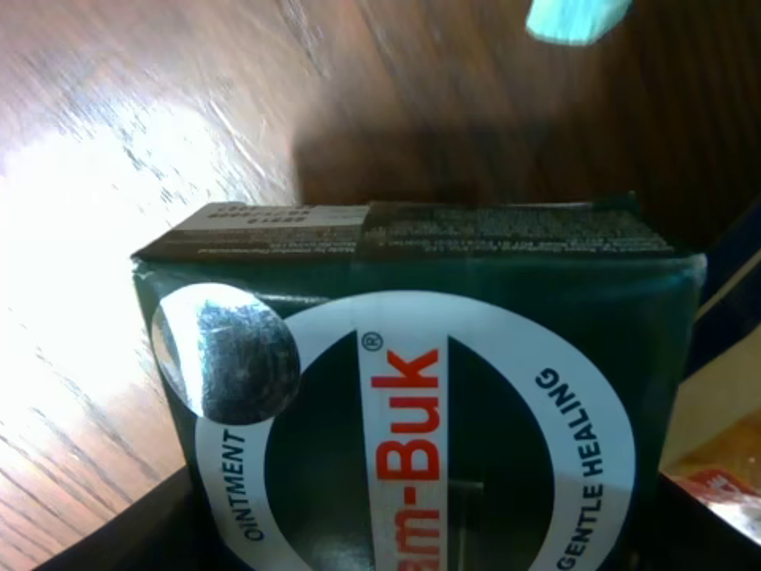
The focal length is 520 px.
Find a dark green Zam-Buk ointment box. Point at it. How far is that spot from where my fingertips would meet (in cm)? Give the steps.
Where the fingertips would meet: at (410, 469), depth ~ 9.5 cm
Dark green Zam-Buk ointment box: at (420, 354), depth ~ 6.3 cm
Ahead = object depth - fingertip depth = 6.3 - 9.5 = -3.2 cm
Right of the fingertips ~ 0.2 cm
Down from the fingertips ~ -2.6 cm
Straight-line distance = sqrt(ahead**2 + right**2 + down**2) = sqrt((-3.2)**2 + 0.2**2 + (-2.6)**2) = 4.1 cm
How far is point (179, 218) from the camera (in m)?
0.095
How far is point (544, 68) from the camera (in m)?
0.086
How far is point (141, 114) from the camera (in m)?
0.086
